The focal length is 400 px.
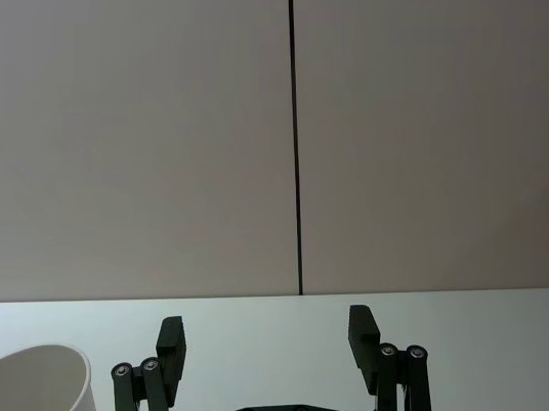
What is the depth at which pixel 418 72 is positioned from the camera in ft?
1.278

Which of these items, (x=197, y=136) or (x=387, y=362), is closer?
(x=387, y=362)

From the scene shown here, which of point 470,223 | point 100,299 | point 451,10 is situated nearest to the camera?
point 451,10

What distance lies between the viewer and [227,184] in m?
0.444

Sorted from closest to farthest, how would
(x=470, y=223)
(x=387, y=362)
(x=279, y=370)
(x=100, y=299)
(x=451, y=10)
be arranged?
1. (x=387, y=362)
2. (x=451, y=10)
3. (x=279, y=370)
4. (x=470, y=223)
5. (x=100, y=299)

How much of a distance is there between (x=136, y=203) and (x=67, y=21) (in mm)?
197

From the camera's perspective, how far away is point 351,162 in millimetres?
432

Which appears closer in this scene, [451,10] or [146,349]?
[451,10]

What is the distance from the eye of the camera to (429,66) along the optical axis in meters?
0.387

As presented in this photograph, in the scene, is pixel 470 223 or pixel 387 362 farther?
pixel 470 223

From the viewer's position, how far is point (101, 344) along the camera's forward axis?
447 millimetres

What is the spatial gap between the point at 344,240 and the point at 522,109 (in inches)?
8.78

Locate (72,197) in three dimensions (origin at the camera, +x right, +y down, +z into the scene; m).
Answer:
(-0.233, -0.009, 0.453)

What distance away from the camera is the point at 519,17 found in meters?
0.366

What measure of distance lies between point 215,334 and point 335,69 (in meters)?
0.314

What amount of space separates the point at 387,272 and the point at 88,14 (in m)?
0.426

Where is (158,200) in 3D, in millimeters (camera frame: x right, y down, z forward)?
(-132, -5, 454)

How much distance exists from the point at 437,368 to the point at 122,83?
42.6cm

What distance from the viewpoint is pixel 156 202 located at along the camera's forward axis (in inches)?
17.92

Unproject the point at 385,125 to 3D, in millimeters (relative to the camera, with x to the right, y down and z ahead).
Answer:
(112, -82, 414)

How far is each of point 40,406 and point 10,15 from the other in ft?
1.145

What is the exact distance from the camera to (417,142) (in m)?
0.421

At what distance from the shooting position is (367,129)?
16.38 inches
